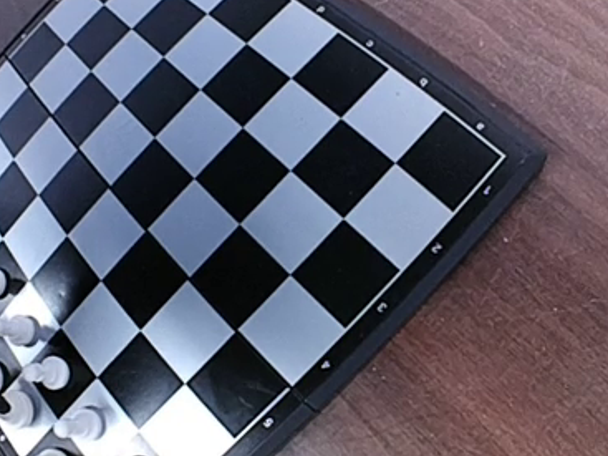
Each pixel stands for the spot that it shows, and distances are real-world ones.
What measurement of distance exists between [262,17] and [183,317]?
147 mm

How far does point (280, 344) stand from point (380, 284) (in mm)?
47

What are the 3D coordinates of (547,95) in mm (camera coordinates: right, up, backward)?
(113, 60, -239)

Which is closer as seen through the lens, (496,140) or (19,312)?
(496,140)

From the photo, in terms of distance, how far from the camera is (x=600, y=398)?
205 mm

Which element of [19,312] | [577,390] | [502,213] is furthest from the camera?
[19,312]

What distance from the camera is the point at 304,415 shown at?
0.709 ft

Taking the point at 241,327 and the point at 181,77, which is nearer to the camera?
the point at 241,327

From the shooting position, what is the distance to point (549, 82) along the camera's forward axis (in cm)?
24.0

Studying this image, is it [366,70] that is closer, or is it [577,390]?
[577,390]

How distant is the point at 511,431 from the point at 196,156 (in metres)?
0.18

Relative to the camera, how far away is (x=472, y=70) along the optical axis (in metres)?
0.25

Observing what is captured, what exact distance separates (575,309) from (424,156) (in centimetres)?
9.1

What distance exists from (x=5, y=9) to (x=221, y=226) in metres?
0.25

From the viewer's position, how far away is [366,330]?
0.715 feet

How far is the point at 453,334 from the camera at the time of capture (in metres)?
0.23

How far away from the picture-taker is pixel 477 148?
224 mm

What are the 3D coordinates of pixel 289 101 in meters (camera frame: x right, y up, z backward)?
(-0.007, 0.056, -0.248)

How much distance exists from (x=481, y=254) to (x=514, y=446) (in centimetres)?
8.2

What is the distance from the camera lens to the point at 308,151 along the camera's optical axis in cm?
24.0

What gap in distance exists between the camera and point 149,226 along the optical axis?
0.25 meters

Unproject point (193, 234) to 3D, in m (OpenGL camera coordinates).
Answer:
(-0.049, -0.003, -0.244)

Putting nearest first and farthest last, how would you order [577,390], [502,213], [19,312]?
[577,390]
[502,213]
[19,312]
